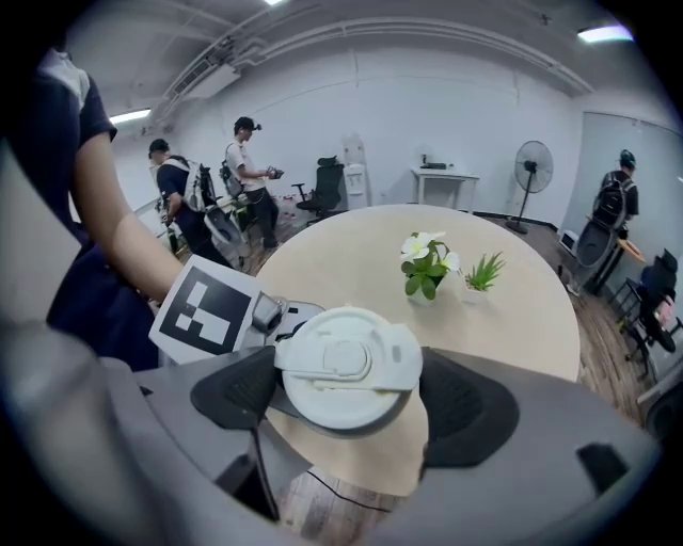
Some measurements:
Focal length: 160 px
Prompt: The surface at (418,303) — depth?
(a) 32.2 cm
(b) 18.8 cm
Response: (a)

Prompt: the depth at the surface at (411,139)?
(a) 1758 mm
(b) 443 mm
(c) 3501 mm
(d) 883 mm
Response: (a)

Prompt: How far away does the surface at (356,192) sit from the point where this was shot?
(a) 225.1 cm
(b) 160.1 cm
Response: (a)

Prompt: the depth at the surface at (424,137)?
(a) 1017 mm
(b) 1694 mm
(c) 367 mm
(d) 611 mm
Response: (b)

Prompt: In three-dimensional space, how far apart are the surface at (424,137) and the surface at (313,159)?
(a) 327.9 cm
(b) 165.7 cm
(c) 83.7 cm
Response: (b)

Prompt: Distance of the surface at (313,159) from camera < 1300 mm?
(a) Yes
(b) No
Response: (b)

